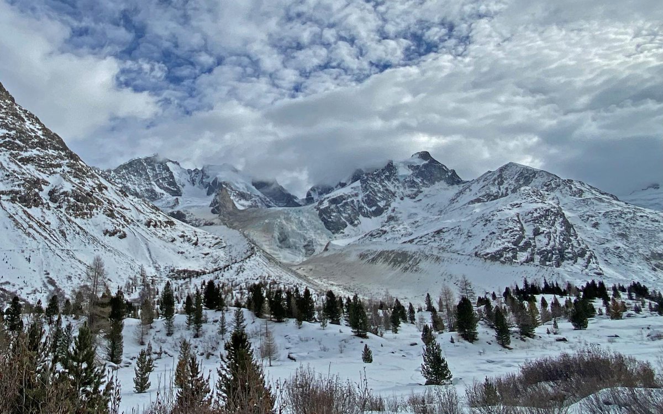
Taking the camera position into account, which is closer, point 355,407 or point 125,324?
point 355,407

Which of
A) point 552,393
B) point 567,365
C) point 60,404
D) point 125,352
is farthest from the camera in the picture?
point 125,352

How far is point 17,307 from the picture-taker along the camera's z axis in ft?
196

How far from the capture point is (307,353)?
6025 centimetres

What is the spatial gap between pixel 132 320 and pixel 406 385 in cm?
4820

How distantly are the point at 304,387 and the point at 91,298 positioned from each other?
76.2 metres

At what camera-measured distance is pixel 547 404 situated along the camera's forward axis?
53.1 feet

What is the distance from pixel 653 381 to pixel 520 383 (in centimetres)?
733

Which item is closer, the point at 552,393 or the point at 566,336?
the point at 552,393

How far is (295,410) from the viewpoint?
14.1m

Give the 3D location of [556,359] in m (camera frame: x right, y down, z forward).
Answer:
(17.52, 11.92, 34.81)

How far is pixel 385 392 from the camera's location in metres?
32.4

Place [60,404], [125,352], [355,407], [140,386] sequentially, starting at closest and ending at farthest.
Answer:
[60,404] < [355,407] < [140,386] < [125,352]

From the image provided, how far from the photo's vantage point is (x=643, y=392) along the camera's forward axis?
55.8ft

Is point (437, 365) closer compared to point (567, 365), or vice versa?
point (567, 365)

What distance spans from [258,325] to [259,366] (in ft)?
175

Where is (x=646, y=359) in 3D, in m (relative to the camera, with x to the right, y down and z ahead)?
(25.01, 12.12, 35.41)

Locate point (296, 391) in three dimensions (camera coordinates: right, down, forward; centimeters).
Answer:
(-114, 609, 1470)

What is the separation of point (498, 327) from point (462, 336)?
568cm

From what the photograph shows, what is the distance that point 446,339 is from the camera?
66938 mm

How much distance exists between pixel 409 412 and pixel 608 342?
49.5 meters

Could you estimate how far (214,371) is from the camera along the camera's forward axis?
151 ft

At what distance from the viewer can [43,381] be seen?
10953mm
